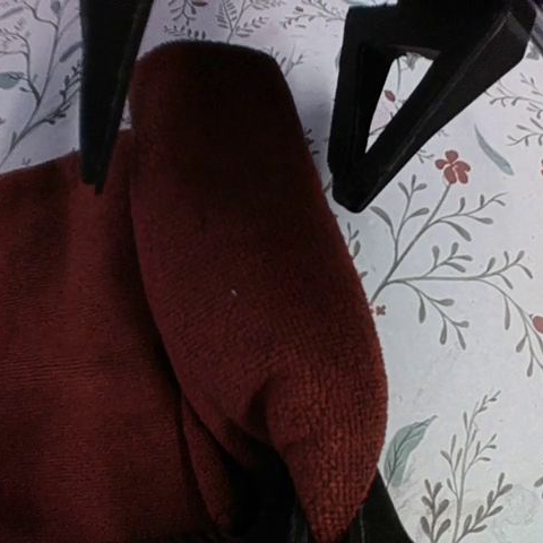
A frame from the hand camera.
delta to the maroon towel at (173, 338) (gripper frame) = left by 36 mm, up by 36 mm, forward by 6 mm
